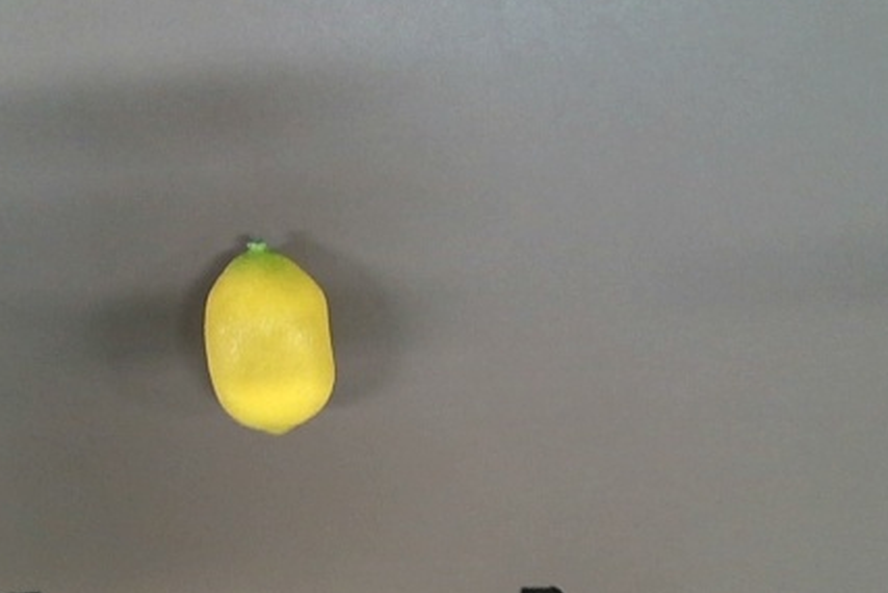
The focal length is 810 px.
Suppose you trimmed away the right half of the picture. Would most of the lemon remain?
Yes
If the wrist turned the camera toward the lemon, would it be turning right or left?
Left
